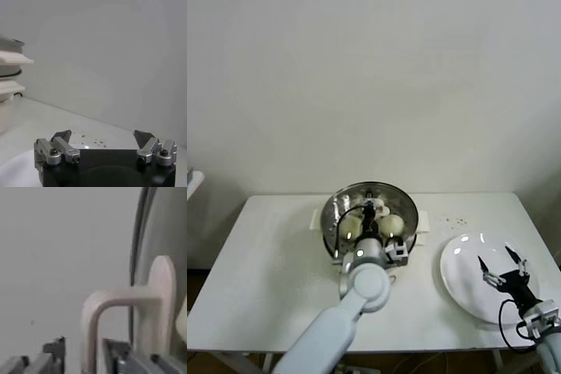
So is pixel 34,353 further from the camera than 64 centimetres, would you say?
No
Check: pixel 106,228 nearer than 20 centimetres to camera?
No
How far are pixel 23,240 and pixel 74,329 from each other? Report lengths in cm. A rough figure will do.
15 centimetres
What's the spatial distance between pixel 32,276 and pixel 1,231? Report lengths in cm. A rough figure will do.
8 centimetres
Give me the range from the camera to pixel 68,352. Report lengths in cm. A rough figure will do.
50 centimetres
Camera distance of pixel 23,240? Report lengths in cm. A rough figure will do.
47 centimetres
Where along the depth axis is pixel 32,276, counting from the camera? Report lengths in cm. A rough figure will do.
48 centimetres
